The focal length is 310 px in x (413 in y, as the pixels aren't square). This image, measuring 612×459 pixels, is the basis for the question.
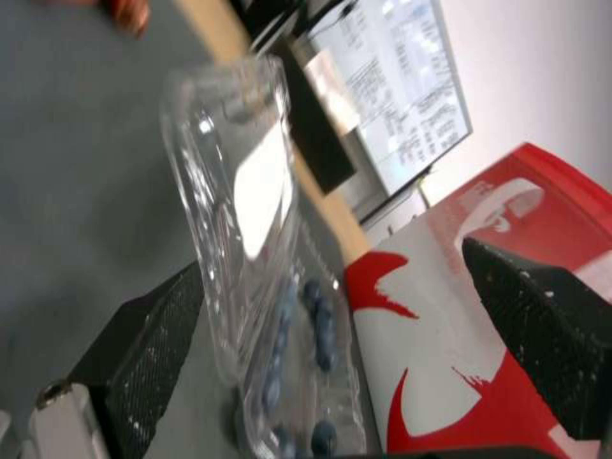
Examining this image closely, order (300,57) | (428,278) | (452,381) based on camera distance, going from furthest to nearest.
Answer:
1. (300,57)
2. (428,278)
3. (452,381)

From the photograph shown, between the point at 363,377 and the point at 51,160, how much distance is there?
335mm

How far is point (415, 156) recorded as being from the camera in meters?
2.906

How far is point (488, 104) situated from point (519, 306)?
126.56 inches

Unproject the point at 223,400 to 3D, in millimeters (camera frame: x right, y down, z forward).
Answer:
(-44, 68, 167)

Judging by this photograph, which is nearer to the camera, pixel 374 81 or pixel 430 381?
pixel 430 381

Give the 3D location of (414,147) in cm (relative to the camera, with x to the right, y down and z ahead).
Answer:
(99.7, -58.9, 284.9)

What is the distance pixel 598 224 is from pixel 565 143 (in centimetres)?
364.1

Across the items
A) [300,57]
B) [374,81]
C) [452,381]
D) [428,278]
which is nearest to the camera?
[452,381]

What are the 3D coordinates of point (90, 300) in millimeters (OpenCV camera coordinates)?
(-88, 21, 126)

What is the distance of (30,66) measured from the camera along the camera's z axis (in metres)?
0.147

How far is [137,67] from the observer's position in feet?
0.741

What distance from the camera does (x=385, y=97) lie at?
2570 millimetres

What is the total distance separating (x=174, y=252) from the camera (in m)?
0.181

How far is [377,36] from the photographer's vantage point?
7.660 feet

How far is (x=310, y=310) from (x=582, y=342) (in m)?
0.245

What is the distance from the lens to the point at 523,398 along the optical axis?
271 mm

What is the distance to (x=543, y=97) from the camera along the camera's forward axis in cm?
277.3

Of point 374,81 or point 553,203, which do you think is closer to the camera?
point 553,203

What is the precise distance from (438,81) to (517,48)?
67.2 cm

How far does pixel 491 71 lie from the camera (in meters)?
2.609

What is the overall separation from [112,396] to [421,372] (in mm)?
326

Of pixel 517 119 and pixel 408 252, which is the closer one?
pixel 408 252
